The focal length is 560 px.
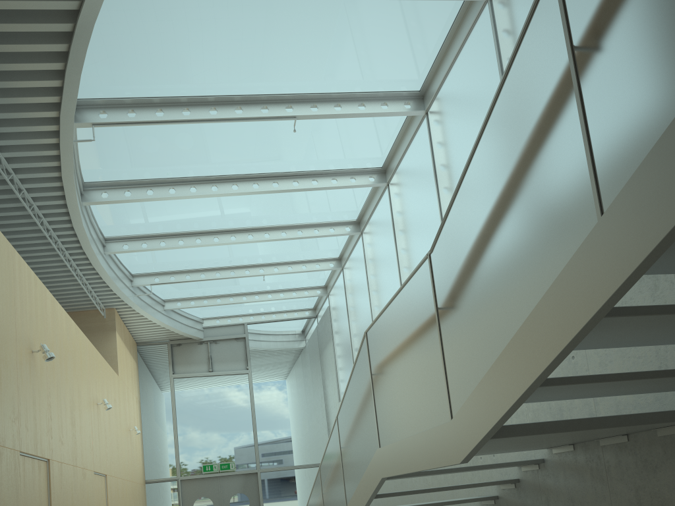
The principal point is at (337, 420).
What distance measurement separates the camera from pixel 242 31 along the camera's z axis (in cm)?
557

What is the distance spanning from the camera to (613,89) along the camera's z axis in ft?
5.75

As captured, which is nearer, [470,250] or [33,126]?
[470,250]

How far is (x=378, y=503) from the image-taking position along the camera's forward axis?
1057cm

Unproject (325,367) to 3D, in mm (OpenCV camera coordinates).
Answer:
(-318, -1370, 14588)

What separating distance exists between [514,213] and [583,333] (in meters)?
0.69

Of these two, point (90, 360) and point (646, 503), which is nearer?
point (646, 503)

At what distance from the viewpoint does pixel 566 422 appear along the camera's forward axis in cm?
307

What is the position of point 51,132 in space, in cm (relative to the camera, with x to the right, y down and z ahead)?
(-302, -304, 591)

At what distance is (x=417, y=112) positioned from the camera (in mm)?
7014

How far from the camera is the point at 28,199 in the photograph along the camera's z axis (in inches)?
274

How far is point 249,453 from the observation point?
47.3 ft

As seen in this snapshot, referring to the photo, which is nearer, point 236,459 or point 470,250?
point 470,250

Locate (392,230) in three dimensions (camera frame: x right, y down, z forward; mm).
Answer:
(852, -2938, 8671)

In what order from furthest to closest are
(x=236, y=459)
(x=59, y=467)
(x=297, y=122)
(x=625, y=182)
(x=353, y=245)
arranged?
(x=236, y=459) > (x=353, y=245) > (x=297, y=122) > (x=59, y=467) > (x=625, y=182)

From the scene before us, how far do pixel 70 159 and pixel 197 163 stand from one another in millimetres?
1872

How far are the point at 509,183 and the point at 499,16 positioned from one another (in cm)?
405

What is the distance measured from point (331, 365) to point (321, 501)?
666 cm

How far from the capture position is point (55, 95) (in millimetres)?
5324

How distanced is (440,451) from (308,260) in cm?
930

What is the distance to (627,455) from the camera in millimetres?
3999

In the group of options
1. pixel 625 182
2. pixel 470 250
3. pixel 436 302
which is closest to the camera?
pixel 625 182

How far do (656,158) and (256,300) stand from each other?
12.2 m
